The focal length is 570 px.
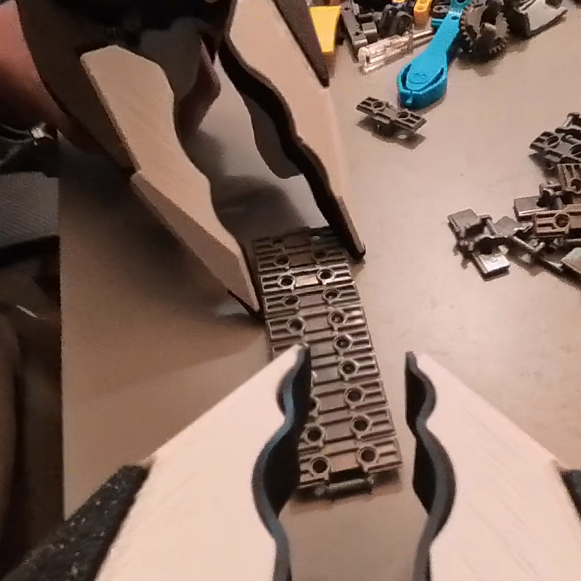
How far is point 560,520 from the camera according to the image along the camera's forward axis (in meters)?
0.074

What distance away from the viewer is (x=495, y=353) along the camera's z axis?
20.3 centimetres

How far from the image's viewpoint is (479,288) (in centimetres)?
22.7

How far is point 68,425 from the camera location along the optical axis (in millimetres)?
219

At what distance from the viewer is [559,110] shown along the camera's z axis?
0.973ft

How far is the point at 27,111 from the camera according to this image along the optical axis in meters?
0.311
